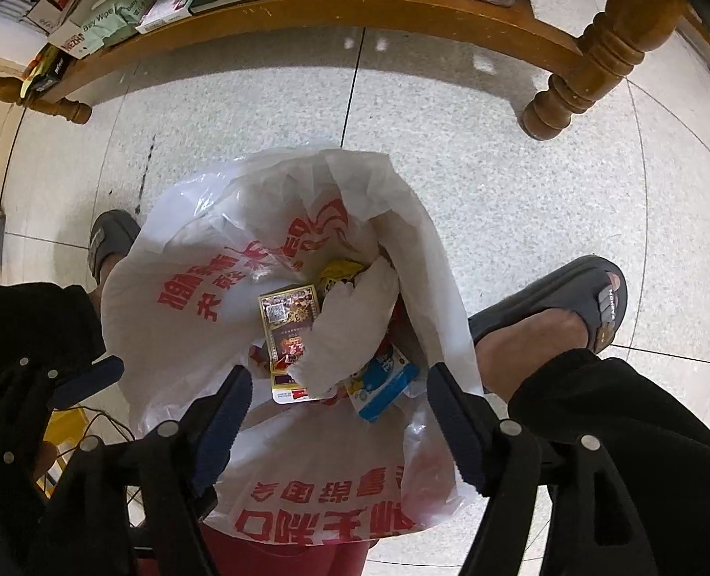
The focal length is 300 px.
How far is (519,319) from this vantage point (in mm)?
300

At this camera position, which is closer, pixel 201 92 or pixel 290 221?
pixel 290 221

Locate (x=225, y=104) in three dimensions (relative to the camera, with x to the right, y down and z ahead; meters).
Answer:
(-0.197, -0.286, 0.370)

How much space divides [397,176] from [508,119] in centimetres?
32.8

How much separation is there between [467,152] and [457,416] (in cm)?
34.8

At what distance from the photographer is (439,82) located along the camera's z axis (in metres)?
0.33

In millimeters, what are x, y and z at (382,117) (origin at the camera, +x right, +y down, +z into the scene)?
(38, -222, 345)

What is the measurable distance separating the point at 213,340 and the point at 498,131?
1.362 feet

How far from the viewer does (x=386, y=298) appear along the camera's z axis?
0.23 m

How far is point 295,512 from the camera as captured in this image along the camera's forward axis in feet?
0.58

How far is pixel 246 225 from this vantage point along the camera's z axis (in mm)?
150

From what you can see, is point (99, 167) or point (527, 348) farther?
point (99, 167)

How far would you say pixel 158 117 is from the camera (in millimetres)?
387

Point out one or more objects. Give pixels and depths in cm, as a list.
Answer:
- crumpled white tissue [352, 332]: 22.9 cm
- blue-and-white carton [385, 376]: 23.5 cm
- gold playing-card box [289, 326]: 29.0 cm

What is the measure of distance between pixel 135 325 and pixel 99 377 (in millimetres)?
65

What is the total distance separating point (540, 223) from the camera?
0.33 m

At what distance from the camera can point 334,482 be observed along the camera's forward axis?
0.21 m

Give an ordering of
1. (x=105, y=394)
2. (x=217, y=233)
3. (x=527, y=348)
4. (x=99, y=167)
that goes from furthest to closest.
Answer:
1. (x=105, y=394)
2. (x=99, y=167)
3. (x=527, y=348)
4. (x=217, y=233)
